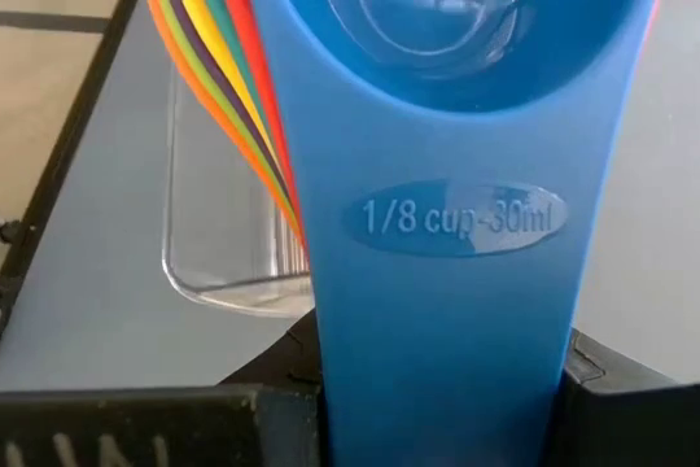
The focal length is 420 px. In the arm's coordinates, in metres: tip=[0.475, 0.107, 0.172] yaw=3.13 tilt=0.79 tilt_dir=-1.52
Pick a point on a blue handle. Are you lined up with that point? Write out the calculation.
Blue handle: at (451, 260)
Where the gripper would land, going straight down: (433, 307)
Offset right in the picture ≈ 0.000 m
Offset up in the picture ≈ -0.008 m (as if seen from straight overhead; perspective puts the point's pixel above the landing spot)
Picture right, in the arm's axes = (cos(yaw), sin(yaw)) = (cos(3.13), sin(3.13)) = (-1.000, 0.012)
Picture up, in the arm's axes = (-sin(yaw), cos(yaw)) = (-0.012, -1.000)
Move = offset right · picture right + offset up · picture up = 0.000 · (-1.000, 0.012) + (-0.008) · (-0.012, -1.000) = (0.000, 0.008) m
Target = tip + move = (0.475, 0.107) + (0.000, 0.008) = (0.475, 0.115) m
Length of the move = √(0.000² + 0.008²) = 0.008 m
Lined up (within 0.02 m)? 0.008 < 0.02, so yes
